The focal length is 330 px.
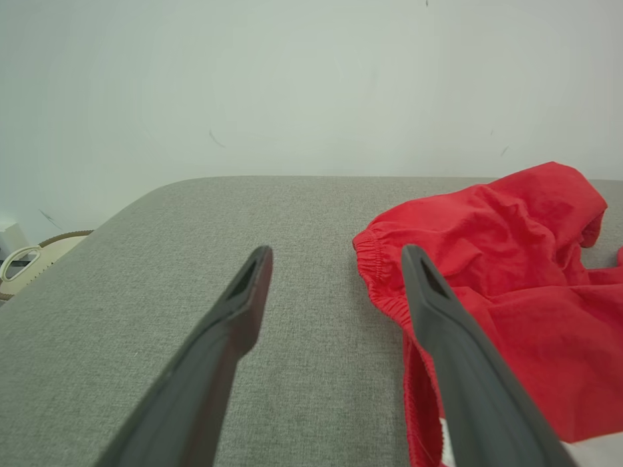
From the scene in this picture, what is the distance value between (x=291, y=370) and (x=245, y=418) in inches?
1.36

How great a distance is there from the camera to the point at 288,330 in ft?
0.709

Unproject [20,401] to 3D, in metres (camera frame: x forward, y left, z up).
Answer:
(0.197, 0.176, -0.102)

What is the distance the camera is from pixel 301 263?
10.64 inches

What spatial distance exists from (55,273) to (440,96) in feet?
1.891

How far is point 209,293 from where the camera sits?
9.95 inches

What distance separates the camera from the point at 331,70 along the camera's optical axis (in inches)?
20.78

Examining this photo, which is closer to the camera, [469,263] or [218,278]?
[469,263]

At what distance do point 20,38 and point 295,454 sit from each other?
0.794 meters

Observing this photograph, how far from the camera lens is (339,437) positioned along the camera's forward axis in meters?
0.165

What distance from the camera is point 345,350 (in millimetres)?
201

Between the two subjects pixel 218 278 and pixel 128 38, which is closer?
pixel 218 278

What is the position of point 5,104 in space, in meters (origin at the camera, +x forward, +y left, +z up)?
(0.621, 0.595, 0.250)

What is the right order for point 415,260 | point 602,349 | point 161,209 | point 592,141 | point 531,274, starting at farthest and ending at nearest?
point 592,141 > point 161,209 > point 531,274 > point 602,349 > point 415,260

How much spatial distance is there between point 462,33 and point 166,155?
0.565 metres

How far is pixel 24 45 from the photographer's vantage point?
56.5cm

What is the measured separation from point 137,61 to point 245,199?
1.241ft

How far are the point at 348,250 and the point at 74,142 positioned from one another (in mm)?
643

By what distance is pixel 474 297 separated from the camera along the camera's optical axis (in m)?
0.189

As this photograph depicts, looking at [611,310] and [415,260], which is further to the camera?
[611,310]

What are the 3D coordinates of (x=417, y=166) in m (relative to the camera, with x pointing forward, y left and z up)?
(0.590, -0.198, 0.125)

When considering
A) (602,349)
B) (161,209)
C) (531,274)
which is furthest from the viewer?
(161,209)

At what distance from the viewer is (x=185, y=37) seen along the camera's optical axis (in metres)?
0.530
